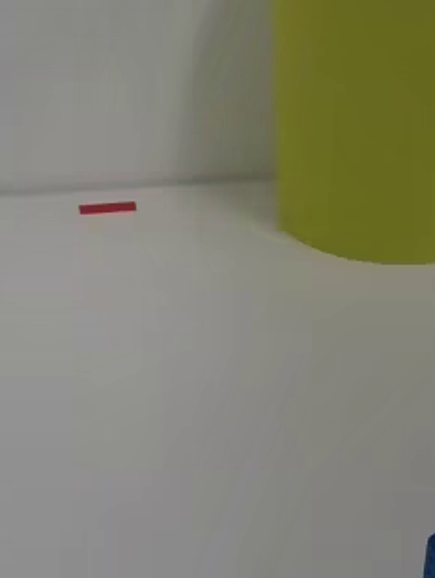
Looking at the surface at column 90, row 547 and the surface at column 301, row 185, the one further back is the surface at column 301, row 185.
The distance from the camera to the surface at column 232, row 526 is 0.296m.
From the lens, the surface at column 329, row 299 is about 0.472m away.
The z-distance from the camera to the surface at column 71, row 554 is 0.279m.
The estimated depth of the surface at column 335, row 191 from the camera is 0.502m.
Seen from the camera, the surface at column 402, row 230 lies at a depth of 0.502m.
